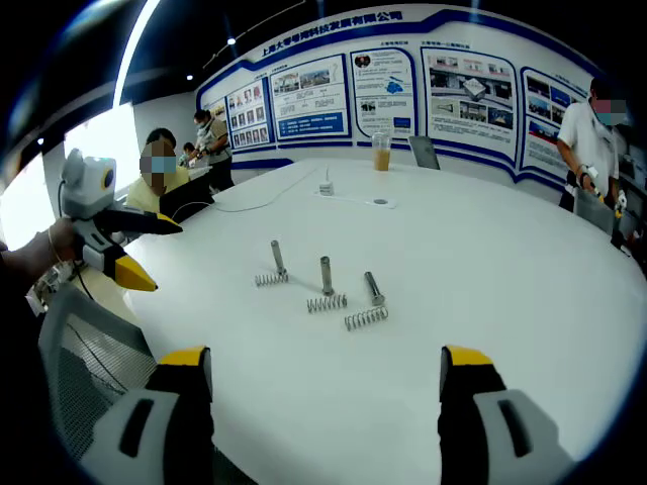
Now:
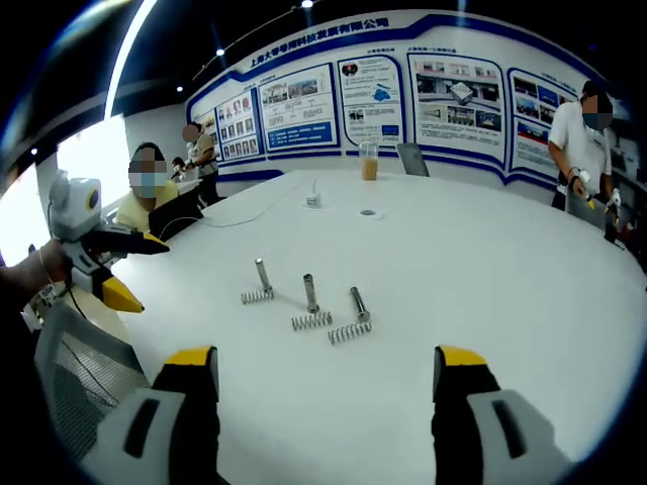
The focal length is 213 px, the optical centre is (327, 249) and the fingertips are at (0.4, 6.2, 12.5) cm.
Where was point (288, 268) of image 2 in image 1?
[301, 251]
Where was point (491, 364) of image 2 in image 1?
[496, 363]
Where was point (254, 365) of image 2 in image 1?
[266, 348]
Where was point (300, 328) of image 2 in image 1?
[315, 311]
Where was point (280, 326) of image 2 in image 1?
[294, 309]
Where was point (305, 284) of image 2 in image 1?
[322, 266]
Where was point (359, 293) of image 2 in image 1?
[373, 277]
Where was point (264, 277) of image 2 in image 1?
[279, 259]
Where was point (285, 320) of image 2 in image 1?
[300, 302]
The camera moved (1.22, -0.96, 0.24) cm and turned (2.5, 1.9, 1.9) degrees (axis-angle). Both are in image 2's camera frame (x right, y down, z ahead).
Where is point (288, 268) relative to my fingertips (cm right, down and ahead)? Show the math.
Match in image 1: (301, 251)
Lens distortion: small
Corrected for the turn = (301, 251) rotated by (-2.5, -1.9, -1.9) degrees = (294, 261)
Shift in y = 261 − 268 = -7 px, too small to triangulate
Depth ≈ 37.9 cm
Right of the camera = (x − centre x) × depth / focal length = (288 − 327) × 37.9 / 213 = -6.9 cm
Down from the camera = (y − centre y) × depth / focal length = (268 − 249) × 37.9 / 213 = 3.4 cm
From the fingertips = (right, down, depth) − fingertips = (-6.9, 3.4, 37.9) − (0.4, 6.2, 12.5) = (-7.3, -2.8, 25.4) cm
Between the fingers? no
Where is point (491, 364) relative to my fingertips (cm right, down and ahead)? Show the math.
Match in image 1: (496, 363)
Lens distortion: too large to triangulate
Depth ≈ 16.6 cm
Right of the camera ≈ 19.4 cm
Down from the camera ≈ 13.5 cm
From the fingertips = (right, down, depth) − fingertips = (19.4, 13.5, 16.6) − (0.4, 6.2, 12.5) = (19.0, 7.3, 4.1) cm
Between the fingers? no
